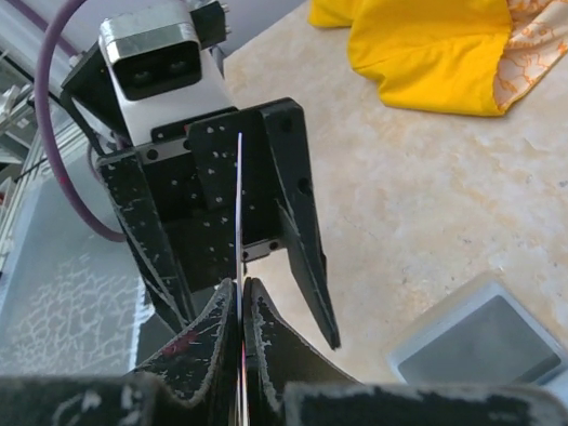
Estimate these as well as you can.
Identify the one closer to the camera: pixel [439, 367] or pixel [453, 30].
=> pixel [439, 367]
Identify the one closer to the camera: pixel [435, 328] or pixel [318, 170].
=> pixel [435, 328]
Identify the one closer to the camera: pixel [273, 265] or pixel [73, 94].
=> pixel [73, 94]
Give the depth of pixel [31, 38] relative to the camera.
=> 721 mm
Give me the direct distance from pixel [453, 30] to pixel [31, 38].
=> 628 mm
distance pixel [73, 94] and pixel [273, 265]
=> 262 mm
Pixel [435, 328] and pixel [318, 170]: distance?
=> 239 mm
